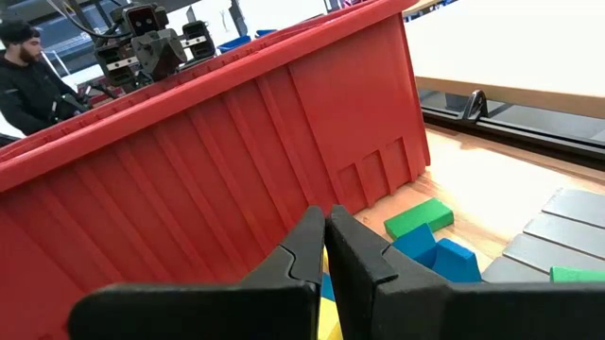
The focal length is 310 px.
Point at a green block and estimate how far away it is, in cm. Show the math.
Position in the image: (431, 212)
Endpoints: (390, 235), (448, 207)
Span in pixels = sqrt((448 - 390)**2 + (235 - 207)**2) = 64 px
Physical span ~ 6.4 cm
Depth = focal length * physical span / span in pixels = 310 * 6.4 / 64 = 31.0 cm
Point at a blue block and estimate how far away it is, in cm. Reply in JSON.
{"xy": [457, 267], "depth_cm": 23.5}
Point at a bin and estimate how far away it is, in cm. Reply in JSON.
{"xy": [158, 190], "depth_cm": 24.3}
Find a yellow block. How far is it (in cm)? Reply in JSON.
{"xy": [331, 324], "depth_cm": 21.9}
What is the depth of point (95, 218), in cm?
22.9
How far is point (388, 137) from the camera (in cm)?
33.6
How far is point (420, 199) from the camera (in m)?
0.346
